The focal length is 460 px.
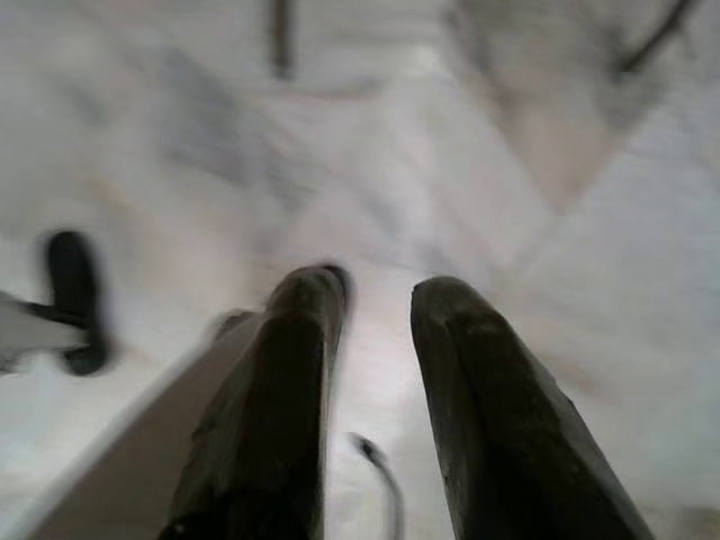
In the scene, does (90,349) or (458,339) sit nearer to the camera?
(458,339)

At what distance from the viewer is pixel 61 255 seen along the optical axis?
586 mm

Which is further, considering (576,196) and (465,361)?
(576,196)

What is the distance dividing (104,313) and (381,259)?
37.7cm

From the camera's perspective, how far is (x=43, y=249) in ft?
1.934

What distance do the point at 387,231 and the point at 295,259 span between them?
0.127m

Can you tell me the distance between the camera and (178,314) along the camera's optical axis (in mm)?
606

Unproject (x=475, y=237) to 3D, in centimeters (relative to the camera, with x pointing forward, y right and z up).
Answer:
(60.3, 15.9, 3.3)

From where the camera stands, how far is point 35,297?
0.594 m

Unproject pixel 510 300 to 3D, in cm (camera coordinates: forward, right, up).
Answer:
(61.5, 21.0, -5.2)

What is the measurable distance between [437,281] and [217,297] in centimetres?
55.5

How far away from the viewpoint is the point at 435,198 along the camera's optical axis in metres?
0.593

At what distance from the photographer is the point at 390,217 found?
23.25 inches

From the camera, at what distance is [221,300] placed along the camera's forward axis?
0.607m

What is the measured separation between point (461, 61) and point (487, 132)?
98 millimetres

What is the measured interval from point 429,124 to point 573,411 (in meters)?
0.575

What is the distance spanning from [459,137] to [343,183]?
166 millimetres

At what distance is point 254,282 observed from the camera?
1.992 feet

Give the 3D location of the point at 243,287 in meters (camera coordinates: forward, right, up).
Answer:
(0.608, -0.152, -0.033)

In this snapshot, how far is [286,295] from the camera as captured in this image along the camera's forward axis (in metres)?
0.079

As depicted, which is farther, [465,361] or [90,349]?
[90,349]
